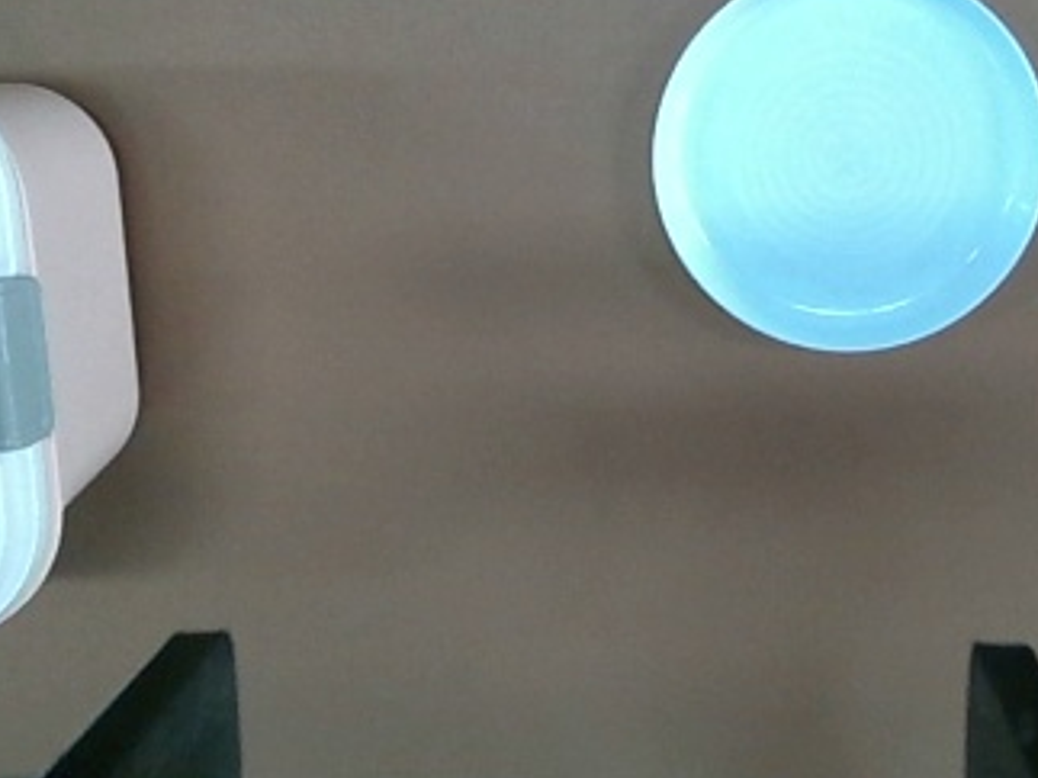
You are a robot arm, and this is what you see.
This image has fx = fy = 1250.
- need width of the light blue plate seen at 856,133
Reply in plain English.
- I'd say 18.3 cm.
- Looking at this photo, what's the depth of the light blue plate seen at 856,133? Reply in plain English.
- Approximately 58.9 cm.
